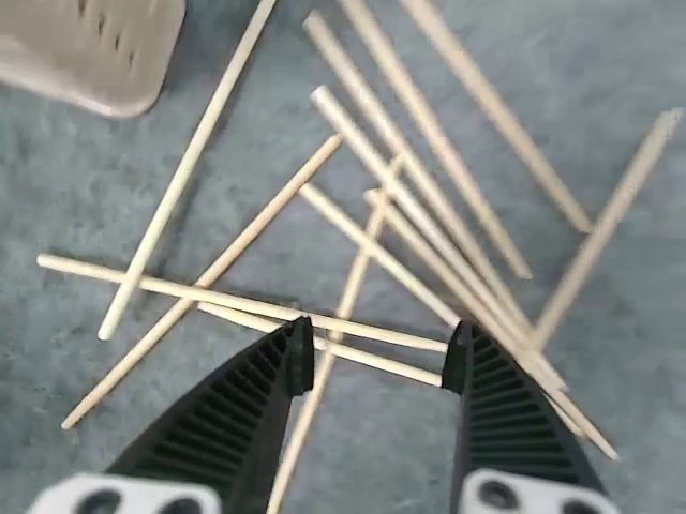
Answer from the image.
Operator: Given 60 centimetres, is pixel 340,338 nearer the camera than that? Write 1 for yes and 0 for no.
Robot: 1
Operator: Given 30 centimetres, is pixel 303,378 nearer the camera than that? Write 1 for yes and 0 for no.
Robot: 1
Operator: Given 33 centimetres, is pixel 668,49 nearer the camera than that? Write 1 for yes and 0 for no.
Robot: 1
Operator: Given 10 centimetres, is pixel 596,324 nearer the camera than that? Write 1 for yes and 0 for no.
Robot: 0
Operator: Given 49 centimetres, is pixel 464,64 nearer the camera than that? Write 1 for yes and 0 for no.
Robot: 1
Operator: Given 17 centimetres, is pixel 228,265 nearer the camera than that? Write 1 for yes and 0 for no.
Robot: 0
